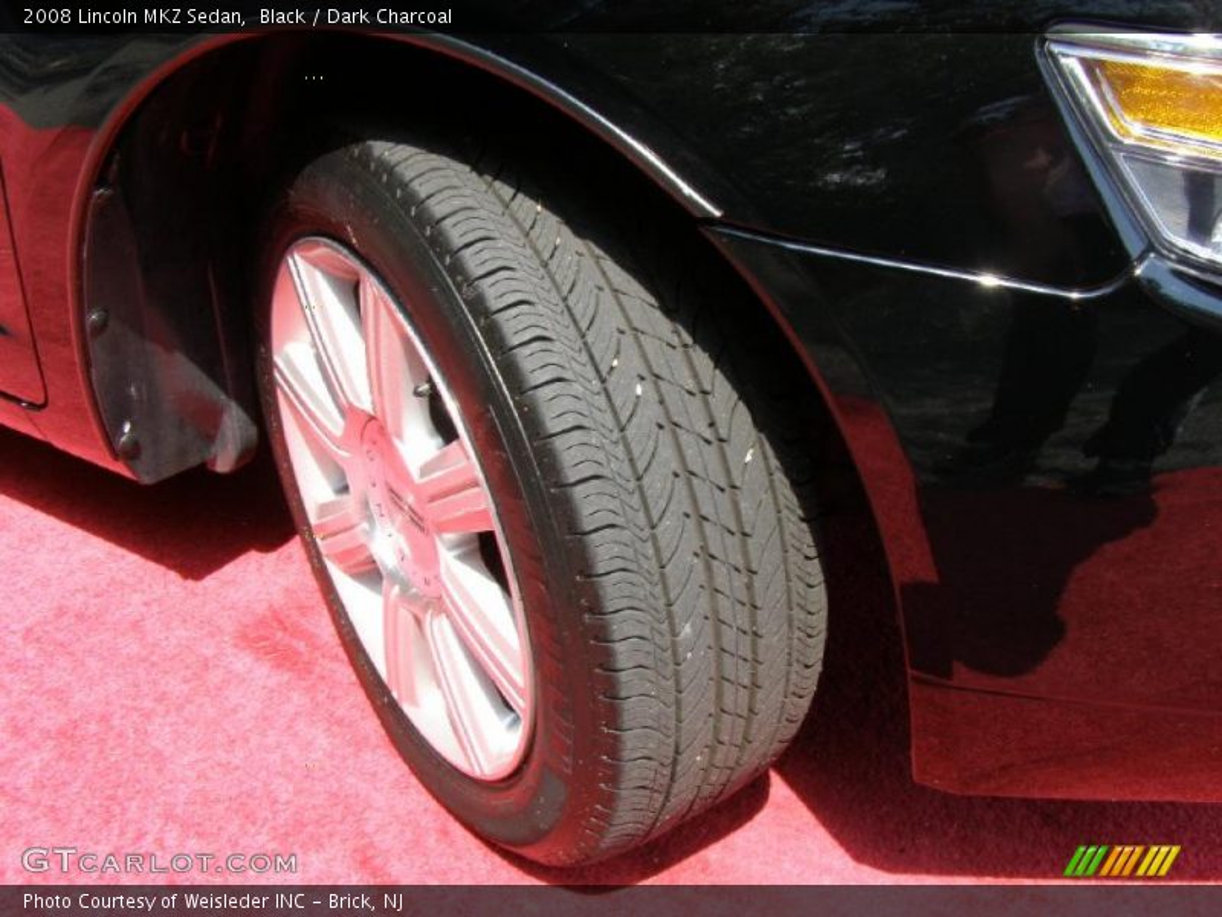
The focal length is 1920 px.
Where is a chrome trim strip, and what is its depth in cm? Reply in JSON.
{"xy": [943, 272], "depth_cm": 125.7}
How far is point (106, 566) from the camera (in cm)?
203.0
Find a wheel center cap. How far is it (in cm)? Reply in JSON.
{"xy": [397, 514], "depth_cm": 164.1}
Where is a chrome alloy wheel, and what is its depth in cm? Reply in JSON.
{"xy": [400, 509], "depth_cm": 162.8}
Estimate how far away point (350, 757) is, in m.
1.76
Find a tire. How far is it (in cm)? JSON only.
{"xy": [587, 482], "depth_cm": 136.8}
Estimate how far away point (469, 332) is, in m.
1.40
